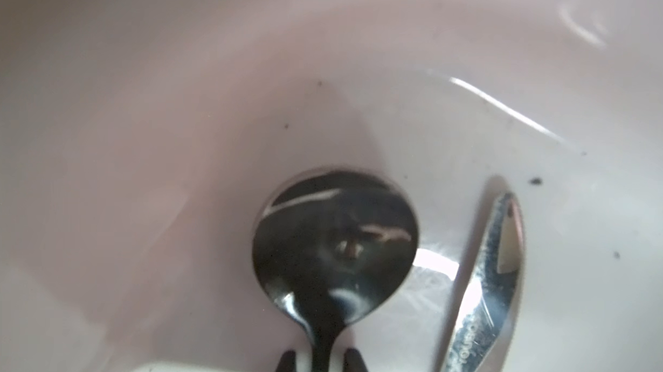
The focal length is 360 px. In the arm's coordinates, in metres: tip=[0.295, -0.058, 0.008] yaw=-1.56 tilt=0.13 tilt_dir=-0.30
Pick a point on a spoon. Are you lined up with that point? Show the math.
Spoon: pixel (333, 244)
Spot straight below the gripper: (320, 365)
Gap right in the image ≈ 0.003 m
Gap up in the image ≈ 0.035 m
Image right, in the arm's axes = (cos(yaw), sin(yaw)) = (cos(-1.56), sin(-1.56)) = (0.011, -1.000)
Image up, in the arm's axes = (-sin(yaw), cos(yaw)) = (1.000, 0.011)
Move = gap right · image right + gap up · image up = 0.003 · (0.011, -1.000) + 0.035 · (1.000, 0.011) = (0.035, -0.003) m
New position = tip + move = (0.295, -0.058) + (0.035, -0.003) = (0.330, -0.061) m
Length of the move = √(0.035² + (-0.003)²) = 0.035 m
Lined up (within 0.02 m)? 0.035 ≥ 0.02, so no
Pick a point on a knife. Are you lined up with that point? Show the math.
Knife: pixel (487, 294)
Spot straight below the gripper: (320, 365)
Gap right in the image ≈ 0.041 m
Gap up in the image ≈ 0.020 m
Image right, in the arm's axes = (cos(yaw), sin(yaw)) = (cos(-1.56), sin(-1.56)) = (0.011, -1.000)
Image up, in the arm's axes = (-sin(yaw), cos(yaw)) = (1.000, 0.011)
Move = gap right · image right + gap up · image up = 0.041 · (0.011, -1.000) + 0.020 · (1.000, 0.011) = (0.020, -0.041) m
New position = tip + move = (0.295, -0.058) + (0.020, -0.041) = (0.315, -0.099) m
Length of the move = √(0.020² + (-0.041)²) = 0.046 m
Lined up (within 0.02 m)? 0.046 ≥ 0.02, so no
